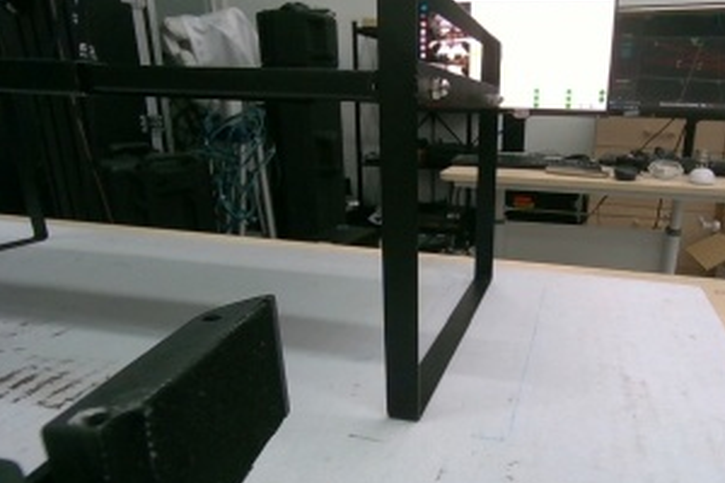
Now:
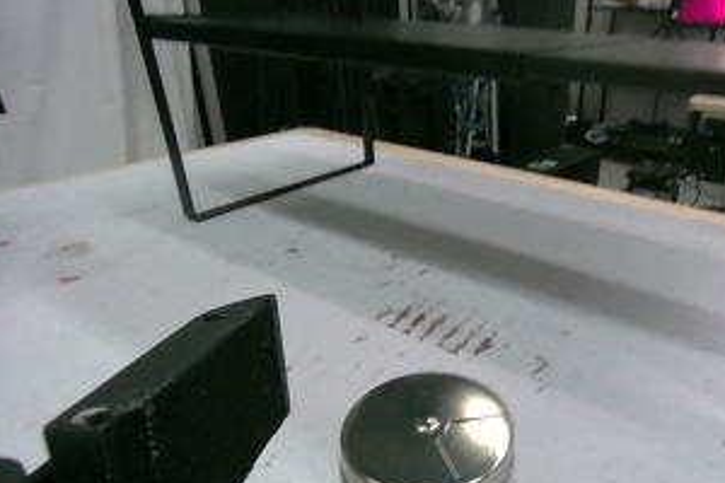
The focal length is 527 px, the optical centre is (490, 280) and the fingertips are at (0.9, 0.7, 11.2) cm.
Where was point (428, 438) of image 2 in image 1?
out of view
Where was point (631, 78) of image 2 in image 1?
[192, 82]
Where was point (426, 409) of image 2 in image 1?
out of view
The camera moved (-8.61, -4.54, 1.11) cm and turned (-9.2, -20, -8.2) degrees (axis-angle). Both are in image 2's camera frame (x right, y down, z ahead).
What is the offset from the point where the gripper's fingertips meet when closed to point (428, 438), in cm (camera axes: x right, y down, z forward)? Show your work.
Same point in image 1: out of view, so can't triangulate
Depth ≈ 12.1 cm
Right of the camera = (x − centre x) × depth / focal length = (428 − 490) × 12.1 / 527 = -1.4 cm
Down from the camera = (y − centre y) × depth / focal length = (438 − 280) × 12.1 / 527 = 3.6 cm
From the fingertips = (right, down, depth) − fingertips = (-1.4, 3.6, 12.1) − (0.9, 0.7, 11.2) = (-2.3, 2.9, 0.9) cm
Between the fingers? no
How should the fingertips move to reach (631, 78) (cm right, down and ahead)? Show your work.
Same point in image 1: (192, 82)
Lens distortion: small
Without the rotation = (192, 82) rotated by (9.2, 20, 8.2) degrees = (423, -19)
Parallax in x = 423 − 631 = -208 px
Pixels from centre = 423 − 490 = -67 px
Depth = (focal length × move right − pixels from centre × move ahead) / parallax = (527 × (-8.61) − (-67) × 1.11) / (-208) = (-4537.47 − (-74.37)) / (-208) = -4463.1 / (-208) = 21.5 cm
Right of the camera = (x − centre x) × depth / focal length = (631 − 490) × 21.5 / 527 = 5.8 cm
Down from the camera = (y − centre y) × depth / focal length = (78 − 280) × 21.5 / 527 = -8.2 cm
From the fingertips = (right, down, depth) − fingertips = (5.8, -8.2, 21.5) − (0.9, 0.7, 11.2) = (4.9, -8.9, 10.3) cm
Between the fingers? no
